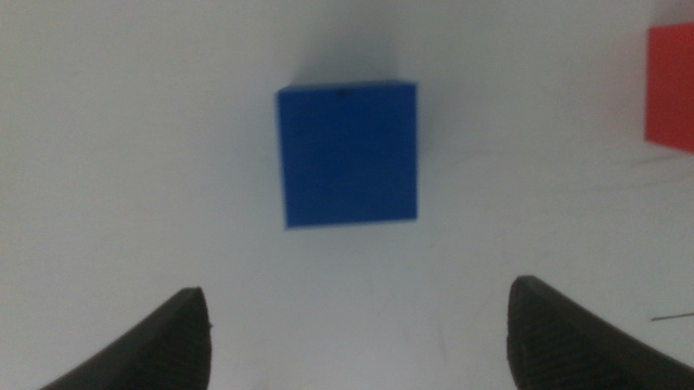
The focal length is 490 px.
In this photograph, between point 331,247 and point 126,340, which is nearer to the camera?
point 126,340

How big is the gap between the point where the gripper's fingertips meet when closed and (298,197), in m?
0.07

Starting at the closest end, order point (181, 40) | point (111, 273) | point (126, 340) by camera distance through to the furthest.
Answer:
point (126, 340) < point (181, 40) < point (111, 273)

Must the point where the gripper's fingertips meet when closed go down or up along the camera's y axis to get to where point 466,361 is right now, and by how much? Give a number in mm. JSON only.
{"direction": "down", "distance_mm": 55}

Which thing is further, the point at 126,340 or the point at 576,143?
the point at 576,143

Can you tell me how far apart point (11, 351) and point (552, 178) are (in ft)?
0.92

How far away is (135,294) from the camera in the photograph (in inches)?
9.55

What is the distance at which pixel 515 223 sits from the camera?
239 millimetres

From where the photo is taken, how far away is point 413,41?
0.22 meters

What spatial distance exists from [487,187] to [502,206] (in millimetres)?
12

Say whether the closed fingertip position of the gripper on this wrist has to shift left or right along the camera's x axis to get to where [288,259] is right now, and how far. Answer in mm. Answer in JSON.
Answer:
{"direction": "left", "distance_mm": 32}

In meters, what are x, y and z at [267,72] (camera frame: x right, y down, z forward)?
(-0.035, -0.055, 0.219)

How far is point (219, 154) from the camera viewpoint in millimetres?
228

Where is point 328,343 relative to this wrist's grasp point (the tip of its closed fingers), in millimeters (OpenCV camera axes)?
(-13, 45, 132)

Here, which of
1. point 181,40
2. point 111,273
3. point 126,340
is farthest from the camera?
point 111,273

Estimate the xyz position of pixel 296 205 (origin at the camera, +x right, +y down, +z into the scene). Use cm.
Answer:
(-1.8, 0.4, 17.8)

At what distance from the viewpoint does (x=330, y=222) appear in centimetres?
18.0

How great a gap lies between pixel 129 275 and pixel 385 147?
0.483ft

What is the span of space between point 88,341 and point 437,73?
8.47 inches

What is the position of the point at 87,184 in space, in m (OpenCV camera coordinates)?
(-0.120, -0.005, 0.229)

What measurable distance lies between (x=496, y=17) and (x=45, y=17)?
0.640 ft

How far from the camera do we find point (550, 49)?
0.720 ft

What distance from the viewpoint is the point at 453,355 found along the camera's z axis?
25.5cm

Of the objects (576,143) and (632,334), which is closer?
(576,143)

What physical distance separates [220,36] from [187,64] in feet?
0.06

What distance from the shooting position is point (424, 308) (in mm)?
248

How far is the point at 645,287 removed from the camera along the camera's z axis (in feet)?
0.81
